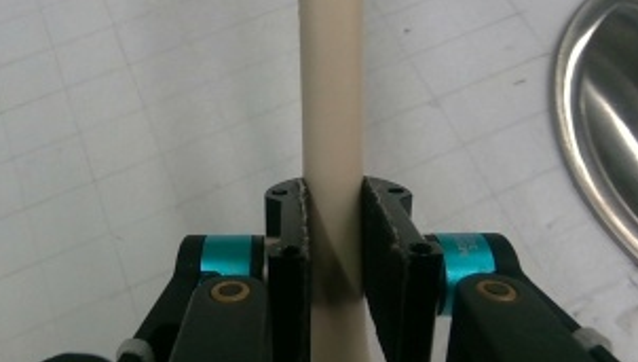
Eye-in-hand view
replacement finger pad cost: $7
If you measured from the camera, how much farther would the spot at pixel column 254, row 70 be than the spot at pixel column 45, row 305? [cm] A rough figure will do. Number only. 3
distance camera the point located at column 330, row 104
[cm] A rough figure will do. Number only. 10
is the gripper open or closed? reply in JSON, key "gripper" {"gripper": "closed on an object"}
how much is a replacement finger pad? $7
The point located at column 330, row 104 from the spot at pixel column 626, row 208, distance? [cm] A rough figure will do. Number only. 11
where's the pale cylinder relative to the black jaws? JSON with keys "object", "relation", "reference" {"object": "pale cylinder", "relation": "between", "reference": "black jaws"}
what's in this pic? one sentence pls A black robot gripper with teal parts is holding a beige rod-like object above a light surface with grid lines, with part of a shiny metal item at the right edge.
